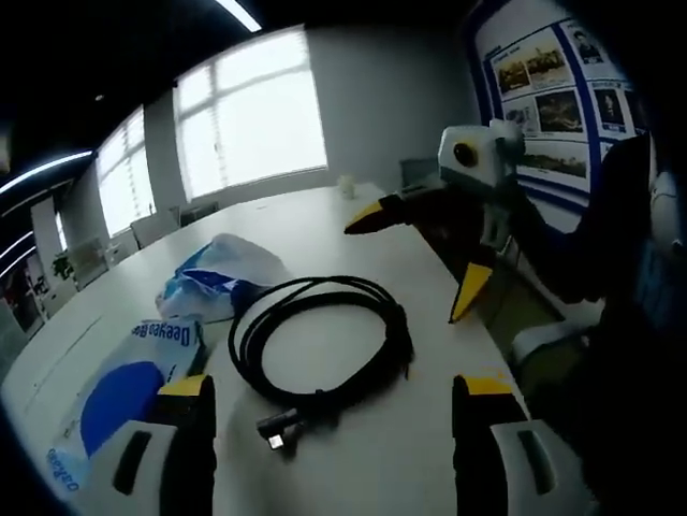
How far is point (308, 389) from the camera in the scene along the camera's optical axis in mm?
130

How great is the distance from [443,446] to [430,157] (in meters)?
2.31

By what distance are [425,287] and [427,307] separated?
34 millimetres

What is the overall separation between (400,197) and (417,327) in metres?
0.15

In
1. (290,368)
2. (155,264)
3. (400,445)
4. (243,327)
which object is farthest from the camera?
(155,264)

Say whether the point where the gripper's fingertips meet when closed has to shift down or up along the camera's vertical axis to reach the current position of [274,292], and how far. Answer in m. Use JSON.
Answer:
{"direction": "up", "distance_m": 0.029}

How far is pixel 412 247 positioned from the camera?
0.31 metres

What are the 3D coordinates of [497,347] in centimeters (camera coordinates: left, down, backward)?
(-11.3, 5.3, -13.0)

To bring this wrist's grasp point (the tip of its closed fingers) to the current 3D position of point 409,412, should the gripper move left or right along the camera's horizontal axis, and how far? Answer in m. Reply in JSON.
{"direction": "right", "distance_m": 0.040}

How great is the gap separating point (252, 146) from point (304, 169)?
2.094 feet

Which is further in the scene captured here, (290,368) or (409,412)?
(290,368)

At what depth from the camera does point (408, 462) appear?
0.256 ft

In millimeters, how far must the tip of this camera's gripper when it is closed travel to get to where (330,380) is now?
21

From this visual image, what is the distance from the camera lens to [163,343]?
0.483 ft

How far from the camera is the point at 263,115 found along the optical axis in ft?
6.01

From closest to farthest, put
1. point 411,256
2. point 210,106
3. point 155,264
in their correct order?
1. point 411,256
2. point 155,264
3. point 210,106

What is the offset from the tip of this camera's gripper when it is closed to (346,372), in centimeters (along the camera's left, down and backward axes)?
(-0.6, 1.4, -1.5)

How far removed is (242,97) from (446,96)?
209.9 centimetres

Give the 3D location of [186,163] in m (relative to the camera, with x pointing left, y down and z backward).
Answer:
(1.890, -1.335, -2.064)

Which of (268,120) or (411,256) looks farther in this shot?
(268,120)

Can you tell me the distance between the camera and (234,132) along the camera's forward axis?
1.92 metres

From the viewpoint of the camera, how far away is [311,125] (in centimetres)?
188.1

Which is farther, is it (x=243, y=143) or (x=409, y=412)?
(x=243, y=143)

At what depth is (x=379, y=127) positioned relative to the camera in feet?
5.94

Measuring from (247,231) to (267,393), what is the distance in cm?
53.4

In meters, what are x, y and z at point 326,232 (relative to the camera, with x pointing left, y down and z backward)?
(0.028, -0.079, -0.436)

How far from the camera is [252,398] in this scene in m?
0.12
